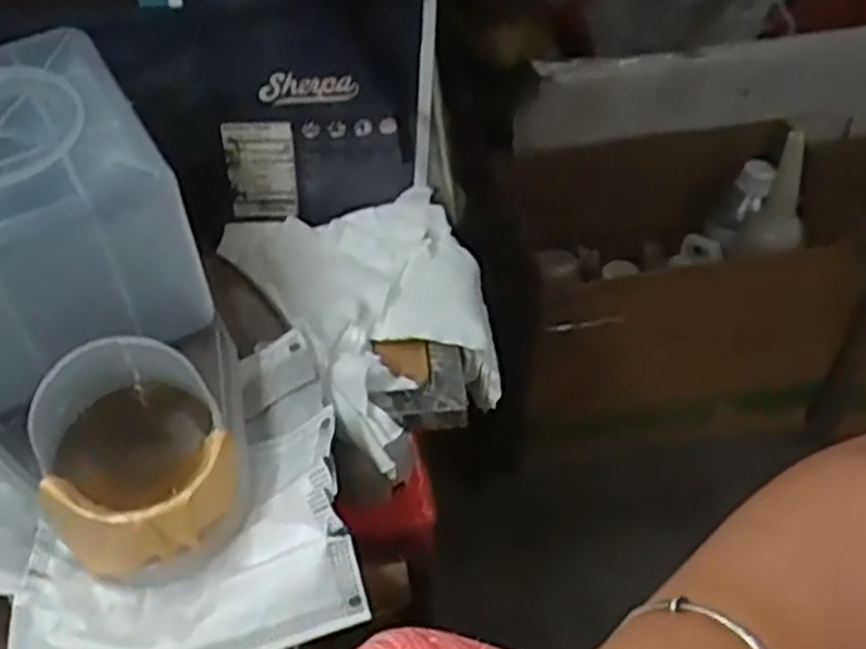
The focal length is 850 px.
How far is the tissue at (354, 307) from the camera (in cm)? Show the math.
Edges: (227, 225), (402, 478)
Real size ≈ 20.5 cm
Apparent size = √((402 − 227)² + (478 − 225)²) = 308 px
Distance from the camera = focal length × real size ÷ apparent size = 850 × 20.5 ÷ 308 = 56.6 cm
